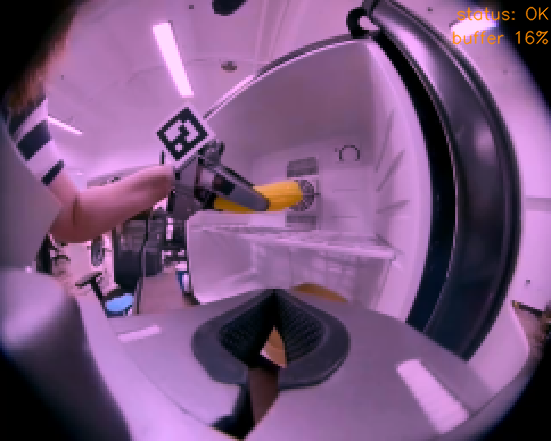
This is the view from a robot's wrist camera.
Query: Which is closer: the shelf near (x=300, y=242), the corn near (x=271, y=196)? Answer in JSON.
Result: {"result": "shelf"}
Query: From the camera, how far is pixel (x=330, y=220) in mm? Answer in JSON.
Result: {"result_mm": 292}
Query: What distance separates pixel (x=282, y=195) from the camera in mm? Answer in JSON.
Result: {"result_mm": 207}
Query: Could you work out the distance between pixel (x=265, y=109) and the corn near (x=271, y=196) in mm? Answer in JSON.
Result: {"result_mm": 177}
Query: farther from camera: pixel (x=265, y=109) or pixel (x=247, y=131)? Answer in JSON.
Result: {"result": "pixel (x=247, y=131)"}
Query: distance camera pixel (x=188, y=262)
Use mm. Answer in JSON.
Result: {"result_mm": 283}
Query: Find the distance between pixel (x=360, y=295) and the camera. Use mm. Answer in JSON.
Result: {"result_mm": 247}
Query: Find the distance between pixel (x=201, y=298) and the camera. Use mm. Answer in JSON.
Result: {"result_mm": 275}
